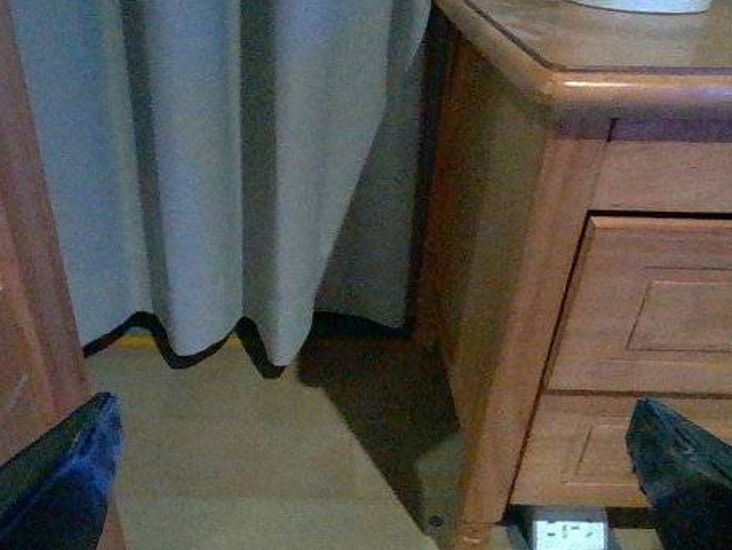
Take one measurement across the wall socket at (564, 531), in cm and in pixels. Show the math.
Actual size: about 8.2 cm
Opposite edges: (529, 531), (607, 531)
Size in the image = 607 - 529 = 78 px
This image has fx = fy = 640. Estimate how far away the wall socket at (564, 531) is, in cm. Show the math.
Distance = focal length * actual size / size in the image = 640 * 8.2 / 78 = 67.3 cm
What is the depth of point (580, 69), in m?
0.372
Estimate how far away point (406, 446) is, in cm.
79.5
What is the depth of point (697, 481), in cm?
8.4
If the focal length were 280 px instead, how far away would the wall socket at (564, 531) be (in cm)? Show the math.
Distance = focal length * actual size / size in the image = 280 * 8.2 / 78 = 29.4 cm
